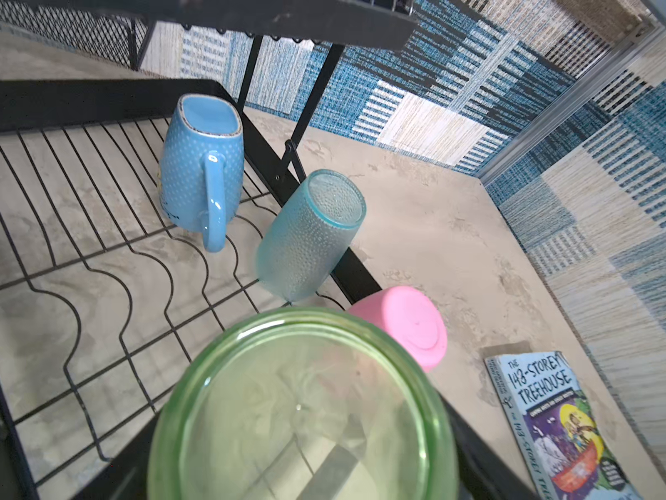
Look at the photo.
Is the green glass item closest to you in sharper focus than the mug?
No, the green glass item looks blurrier than the mug.
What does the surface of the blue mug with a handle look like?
It is covered in a small, repeating dotted or dimpled pattern.
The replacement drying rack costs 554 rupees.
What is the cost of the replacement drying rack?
554 rupees
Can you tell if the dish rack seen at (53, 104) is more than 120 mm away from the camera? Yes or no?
yes
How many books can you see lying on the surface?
There is one book.
